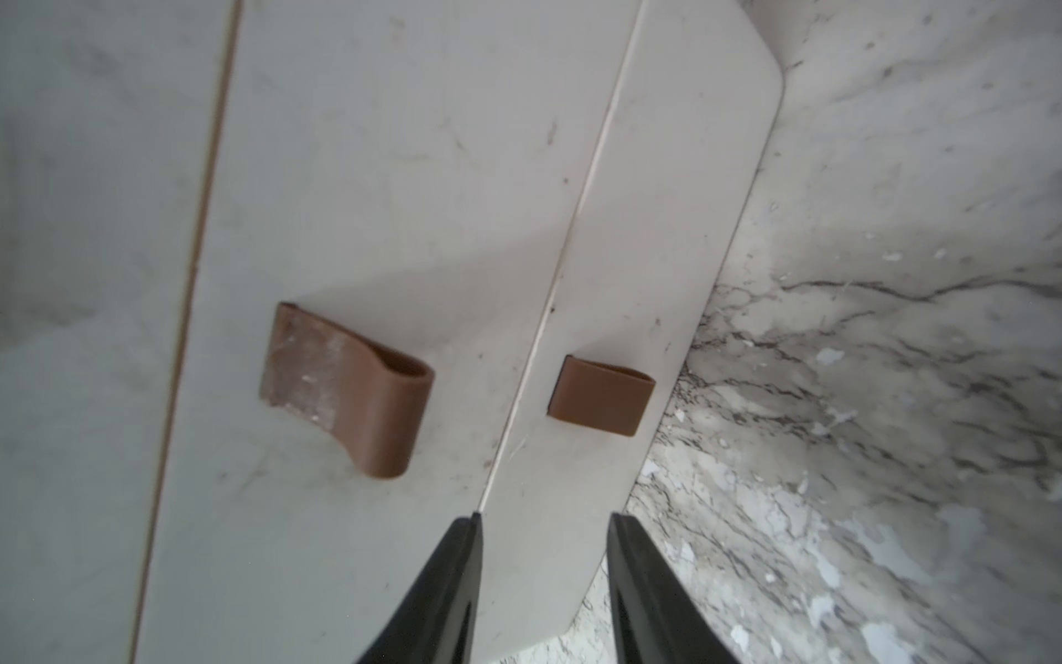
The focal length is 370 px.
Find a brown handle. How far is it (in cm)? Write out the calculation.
Position in the image: (603, 395)
Opposite edges: (593, 427), (608, 364)
Size in the image = √((608 - 593)² + (427 - 364)²) = 65 px
Real size ≈ 2.1 cm
Distance from the camera = focal length × real size / size in the image = 370 × 2.1 / 65 = 12.0 cm
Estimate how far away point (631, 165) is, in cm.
10.7
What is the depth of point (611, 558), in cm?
9.0
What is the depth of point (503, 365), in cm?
10.5
